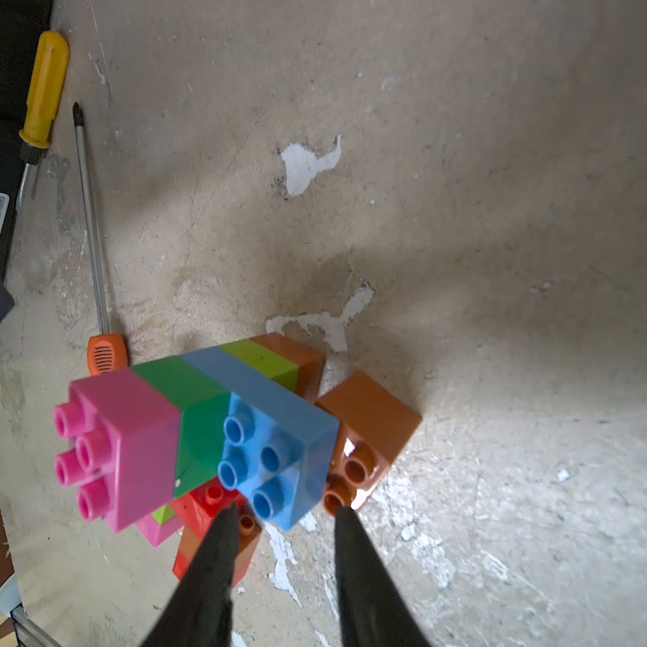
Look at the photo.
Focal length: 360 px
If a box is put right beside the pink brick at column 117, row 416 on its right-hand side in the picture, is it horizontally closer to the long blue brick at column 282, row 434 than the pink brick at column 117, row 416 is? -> yes
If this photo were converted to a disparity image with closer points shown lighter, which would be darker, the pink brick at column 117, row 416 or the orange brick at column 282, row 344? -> the orange brick
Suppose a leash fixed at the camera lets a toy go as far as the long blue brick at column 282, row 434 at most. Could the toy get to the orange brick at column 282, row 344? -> no
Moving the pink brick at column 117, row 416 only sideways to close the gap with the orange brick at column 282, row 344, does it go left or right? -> right
